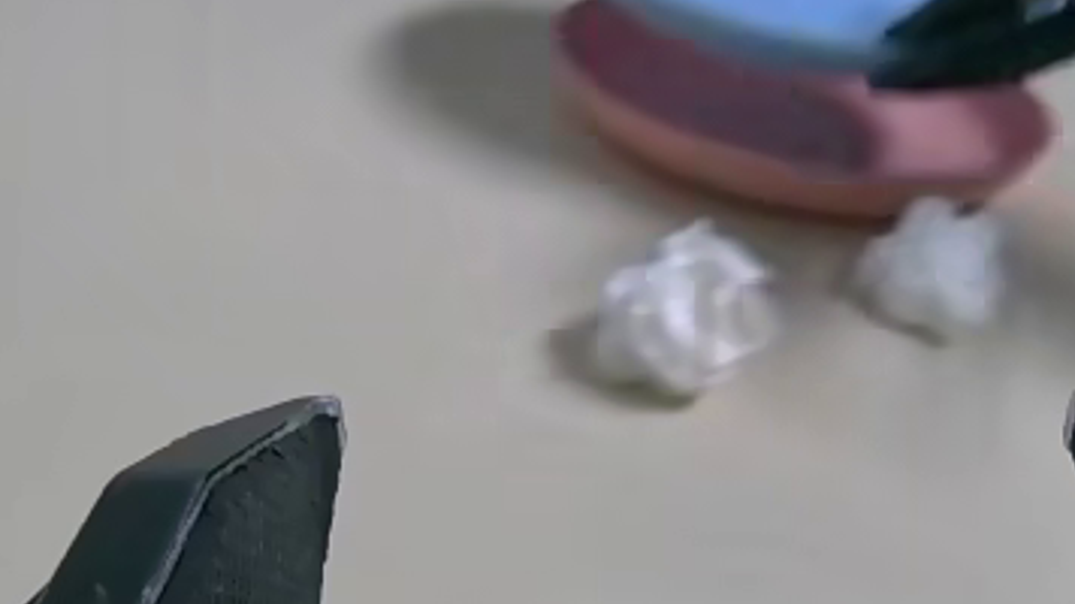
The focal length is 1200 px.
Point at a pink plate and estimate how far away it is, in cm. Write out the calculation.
Pixel: (843, 161)
Edges: (569, 76), (1021, 172)
Span in the image = sqrt((1021 - 569)**2 + (172 - 76)**2) = 462 px
Physical span ~ 15.6 cm
Distance from the camera = focal length * physical span / span in the image = 1200 * 15.6 / 462 = 40.5 cm
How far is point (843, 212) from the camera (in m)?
0.39
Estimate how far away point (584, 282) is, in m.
0.34
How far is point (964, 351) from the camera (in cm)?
33.3
